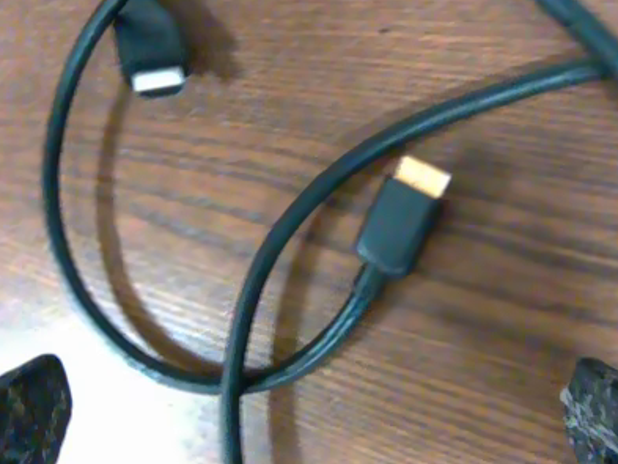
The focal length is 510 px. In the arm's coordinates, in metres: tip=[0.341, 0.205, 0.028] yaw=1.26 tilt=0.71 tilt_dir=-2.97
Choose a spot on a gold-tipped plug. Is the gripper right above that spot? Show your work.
Gold-tipped plug: pixel (406, 209)
Spot straight below the gripper: (377, 370)
Error right in the image ≈ 0.012 m
Error up in the image ≈ 0.038 m
Image right, in the arm's axes = (cos(yaw), sin(yaw)) = (cos(1.26), sin(1.26)) = (0.306, 0.952)
Image up, in the arm's axes = (-sin(yaw), cos(yaw)) = (-0.952, 0.306)
Move = error right * image right + error up * image up = 0.012 * (0.306, 0.952) + 0.038 * (-0.952, 0.306) = (-0.033, 0.023) m
Target = tip + move = (0.341, 0.205) + (-0.033, 0.023) = (0.308, 0.228) m
Distance to move = sqrt((-0.033)^2 + 0.023^2) = 0.040 m
Lined up (within 0.02 m)? 0.040 >= 0.02, so no
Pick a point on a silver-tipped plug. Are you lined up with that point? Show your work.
Silver-tipped plug: pixel (148, 55)
Spot straight below the gripper: (377, 370)
Error right in the image ≈ -0.066 m
Error up in the image ≈ 0.090 m
Image right, in the arm's axes = (cos(yaw), sin(yaw)) = (cos(1.26), sin(1.26)) = (0.306, 0.952)
Image up, in the arm's axes = (-sin(yaw), cos(yaw)) = (-0.952, 0.306)
Move = error right * image right + error up * image up = -0.066 * (0.306, 0.952) + 0.090 * (-0.952, 0.306) = (-0.106, -0.035) m
Target = tip + move = (0.341, 0.205) + (-0.106, -0.035) = (0.235, 0.170) m
Distance to move = sqrt((-0.106)^2 + (-0.035)^2) = 0.112 m
Lined up (within 0.02 m)? 0.112 >= 0.02, so no
